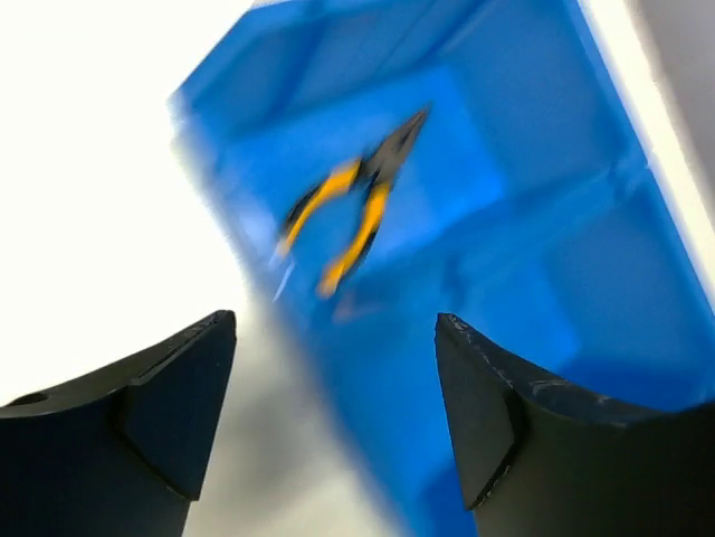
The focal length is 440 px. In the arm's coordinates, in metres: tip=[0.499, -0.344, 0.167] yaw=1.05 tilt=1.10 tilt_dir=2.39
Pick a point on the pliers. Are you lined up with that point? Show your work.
Pliers: at (373, 172)
Going straight down, the gripper lands at: (252, 333)
Gap right in the picture ~ 0.079 m
Gap up in the picture ~ 0.115 m
Picture right, in the arm's axes = (cos(yaw), sin(yaw)) = (cos(1.05), sin(1.05)) = (0.498, 0.867)
Picture up, in the arm's axes = (-sin(yaw), cos(yaw)) = (-0.867, 0.498)
Move = gap right * picture right + gap up * picture up = 0.079 * (0.498, 0.867) + 0.115 * (-0.867, 0.498) = (-0.060, 0.126) m
New position = tip + move = (0.499, -0.344) + (-0.060, 0.126) = (0.439, -0.218) m
Distance to move = sqrt((-0.060)**2 + 0.126**2) = 0.140 m
Lined up (within 0.02 m)? 0.140 >= 0.02, so no
